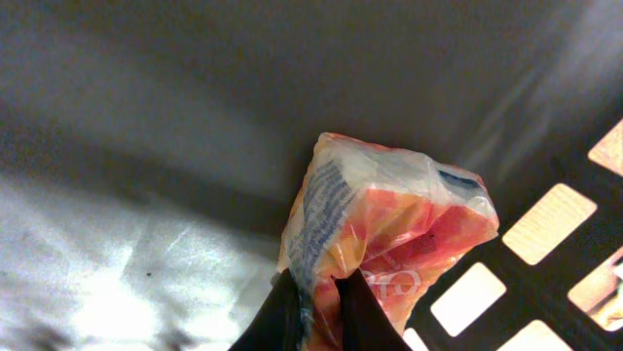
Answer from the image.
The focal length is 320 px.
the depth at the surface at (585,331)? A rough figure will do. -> ~88 mm
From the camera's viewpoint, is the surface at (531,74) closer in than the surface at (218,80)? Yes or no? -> no
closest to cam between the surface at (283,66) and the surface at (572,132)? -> the surface at (283,66)
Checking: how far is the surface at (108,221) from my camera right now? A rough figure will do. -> ~72 mm
